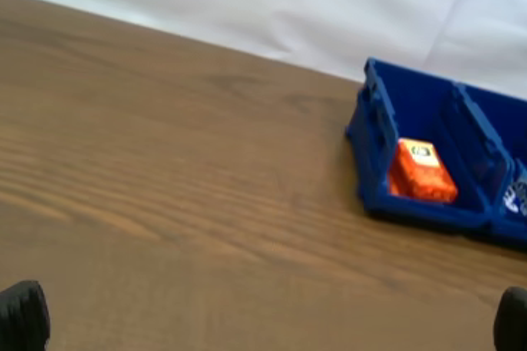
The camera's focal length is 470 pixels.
Left/right offset of the orange candy with respect to the end effector in cm?
=> Should be 11.4 cm right.
In the approach direction, what's the distance between the fingertips and the orange candy in cm?
=> Estimated 26.8 cm.
